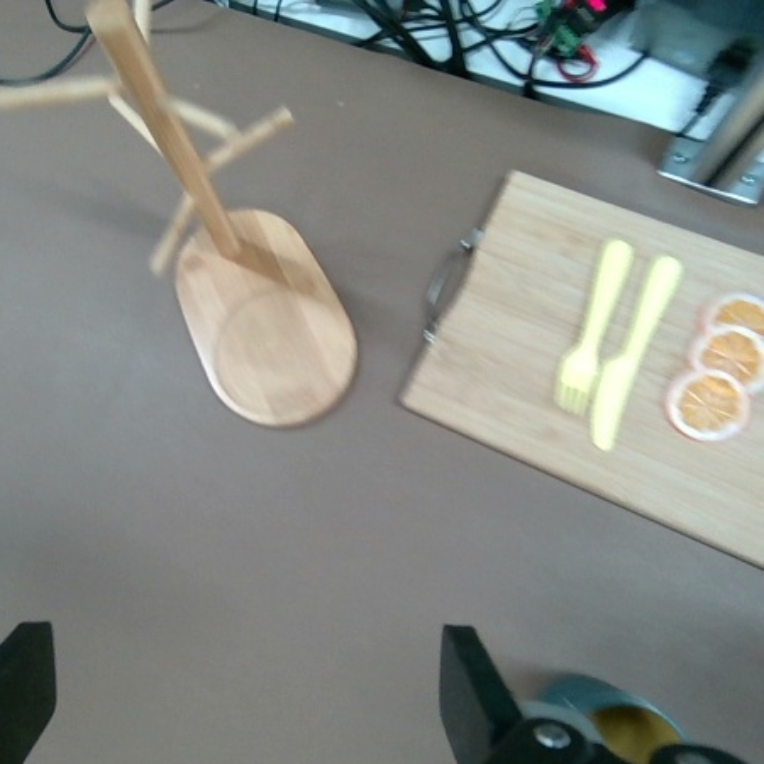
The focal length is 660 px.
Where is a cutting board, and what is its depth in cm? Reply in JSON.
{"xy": [747, 492], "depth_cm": 50.2}
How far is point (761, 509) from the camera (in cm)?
49.8
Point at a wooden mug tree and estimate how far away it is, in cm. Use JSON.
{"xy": [266, 317], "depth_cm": 60.3}
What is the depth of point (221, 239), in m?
0.59
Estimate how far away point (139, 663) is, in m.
0.56
